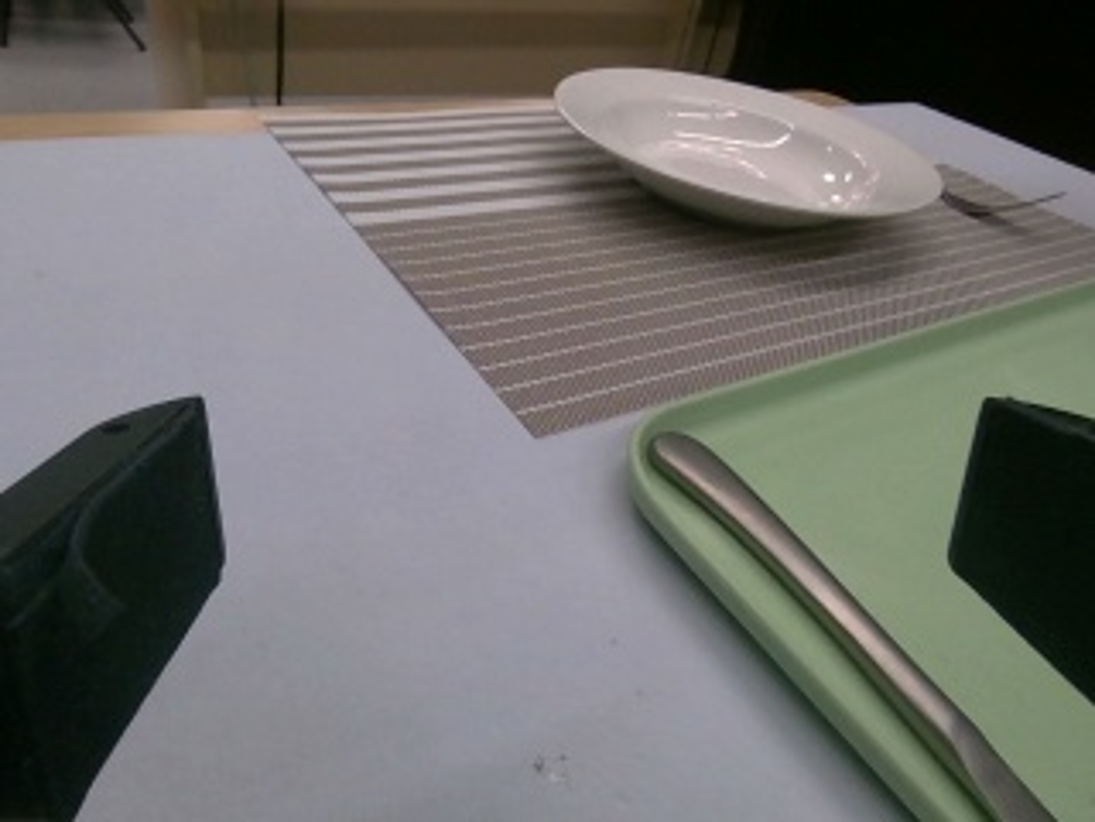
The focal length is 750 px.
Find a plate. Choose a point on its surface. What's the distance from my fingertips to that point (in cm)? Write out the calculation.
Where the fingertips would meet: at (572, 424), depth ≈ 11.2 cm
Plate: at (744, 152), depth ≈ 46.7 cm
Forward = object depth - fingertip depth = 46.7 - 11.2 = 35.5 cm
Right of the fingertips ≈ 14.0 cm
Down from the fingertips ≈ -16.5 cm
Straight-line distance = √(forward² + right² + down²) = √(35.5² + 14.0² + (-16.5)²) = 41.6 cm
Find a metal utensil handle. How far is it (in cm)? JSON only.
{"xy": [686, 457], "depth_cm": 22.3}
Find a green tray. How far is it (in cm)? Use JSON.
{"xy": [840, 433], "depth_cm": 25.7}
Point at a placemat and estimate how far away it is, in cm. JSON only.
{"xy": [614, 303], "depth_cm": 31.1}
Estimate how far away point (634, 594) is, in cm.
19.2
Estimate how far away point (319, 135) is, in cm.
41.3
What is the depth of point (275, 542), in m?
0.191
